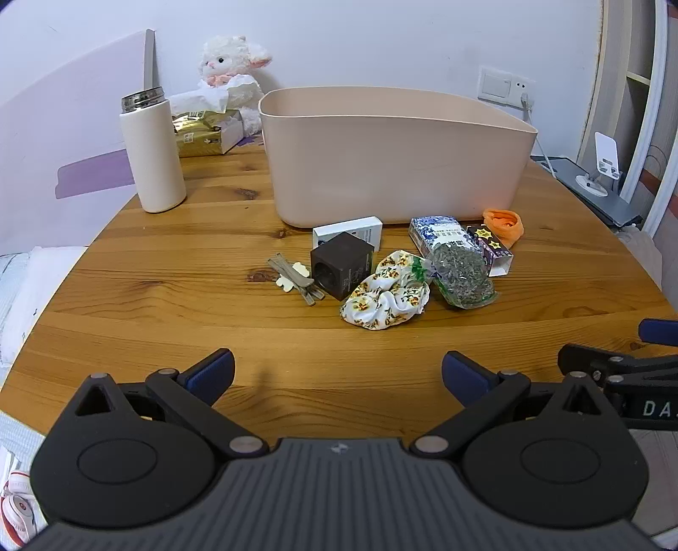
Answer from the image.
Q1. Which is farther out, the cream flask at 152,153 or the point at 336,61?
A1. It would be the point at 336,61.

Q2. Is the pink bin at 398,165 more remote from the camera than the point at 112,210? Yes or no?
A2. No

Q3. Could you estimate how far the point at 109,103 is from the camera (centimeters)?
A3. Somewhere near 51.0 centimeters.

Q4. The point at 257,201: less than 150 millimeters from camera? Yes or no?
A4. No

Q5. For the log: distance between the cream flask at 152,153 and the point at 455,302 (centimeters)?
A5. It's about 34.7 centimeters.

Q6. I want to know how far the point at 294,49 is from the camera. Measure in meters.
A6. I'd estimate 0.559 meters.

